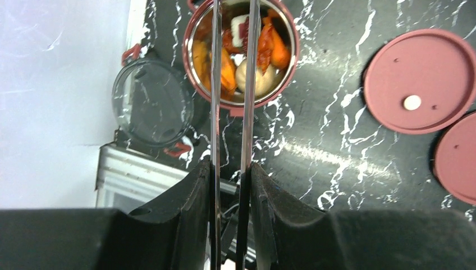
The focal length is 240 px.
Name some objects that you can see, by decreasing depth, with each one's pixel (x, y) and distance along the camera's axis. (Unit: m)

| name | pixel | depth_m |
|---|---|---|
| glass pot lid | [151, 104] | 0.431 |
| orange carrot | [228, 71] | 0.374 |
| pink plate | [455, 161] | 0.359 |
| white food piece | [264, 82] | 0.358 |
| white round piece | [412, 102] | 0.344 |
| white food piece | [237, 41] | 0.339 |
| pink plate | [436, 66] | 0.339 |
| orange carrot | [280, 57] | 0.326 |
| red cooking pot | [198, 28] | 0.315 |

